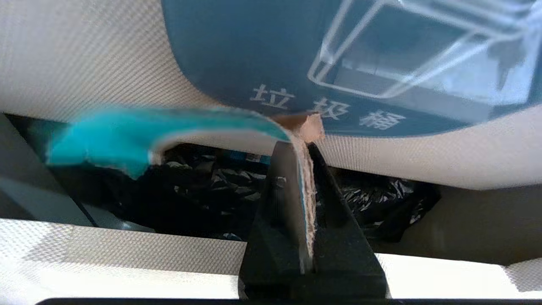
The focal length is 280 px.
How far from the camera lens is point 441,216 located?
11.52 inches

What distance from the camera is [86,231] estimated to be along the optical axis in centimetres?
11.8

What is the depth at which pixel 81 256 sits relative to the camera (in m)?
0.113

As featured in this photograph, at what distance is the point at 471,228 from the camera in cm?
26.0

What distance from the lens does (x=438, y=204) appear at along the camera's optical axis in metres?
0.298

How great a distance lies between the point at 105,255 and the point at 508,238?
293 millimetres

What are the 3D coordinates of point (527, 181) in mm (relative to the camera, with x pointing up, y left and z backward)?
(-21, -205, -217)

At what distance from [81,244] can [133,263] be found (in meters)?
0.023

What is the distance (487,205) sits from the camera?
0.250 meters

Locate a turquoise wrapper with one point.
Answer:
(110, 135)

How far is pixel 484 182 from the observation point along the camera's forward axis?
0.756 ft

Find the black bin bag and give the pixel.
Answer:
(203, 187)

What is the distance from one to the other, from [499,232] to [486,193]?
0.036 metres

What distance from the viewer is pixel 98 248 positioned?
0.381 feet

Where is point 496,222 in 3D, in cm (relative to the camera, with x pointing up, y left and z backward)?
(-5.9, -19.9, -24.0)

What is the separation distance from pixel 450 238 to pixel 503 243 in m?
0.051
